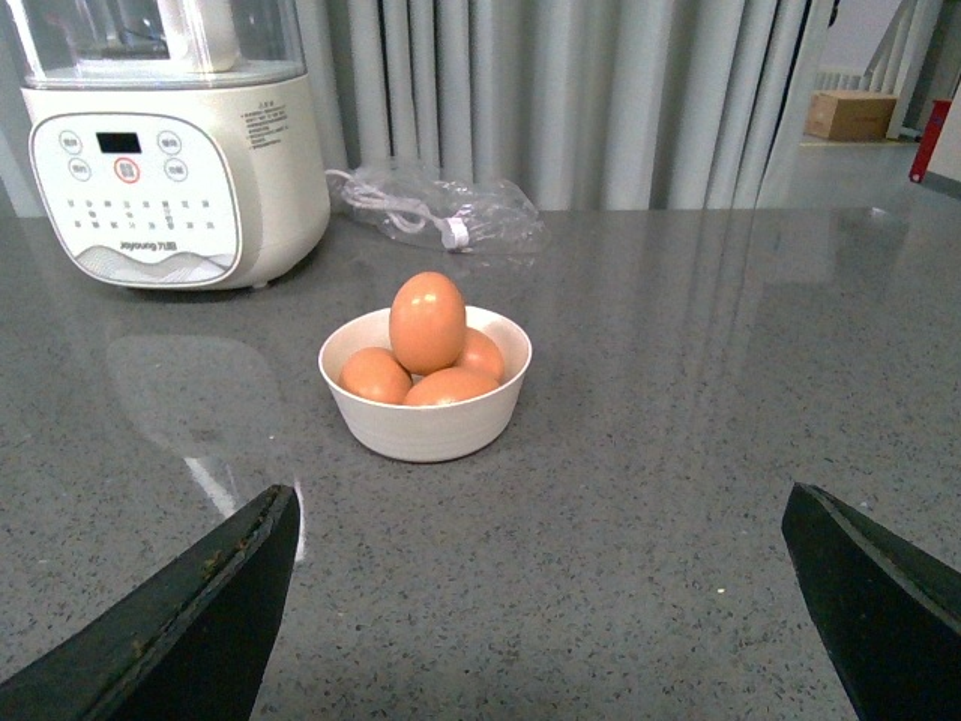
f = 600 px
Would the gripper have to move left or right to meet the egg located at <428, 319>? Tell me briefly.
Hmm, left.

What's the camera depth reading for the egg located at <428, 319>? Answer in a sentence.
I'd estimate 31.9 cm.

how much further does the gripper need to advance to be level with the round white bowl located at <428, 433>
Tell me briefly.
Around 16.8 cm forward.

Is the gripper more to the left than the round white bowl located at <428, 433> is?
no

